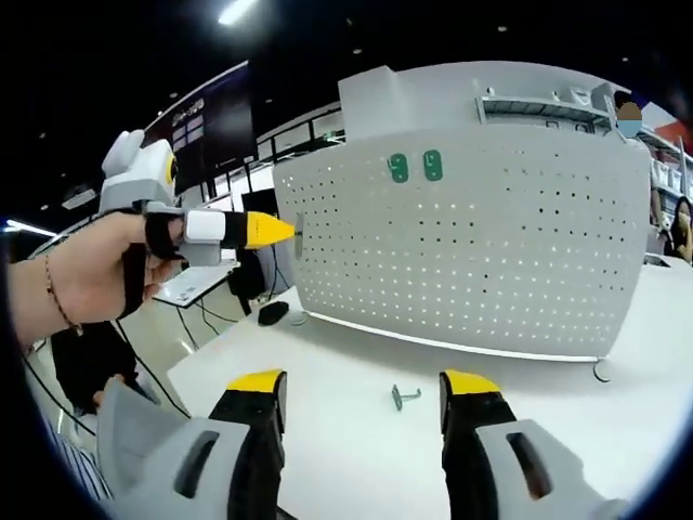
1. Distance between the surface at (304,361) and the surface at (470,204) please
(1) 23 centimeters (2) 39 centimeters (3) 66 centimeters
2
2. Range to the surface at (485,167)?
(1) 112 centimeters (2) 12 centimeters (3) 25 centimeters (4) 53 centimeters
3
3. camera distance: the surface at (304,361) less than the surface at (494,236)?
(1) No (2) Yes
1
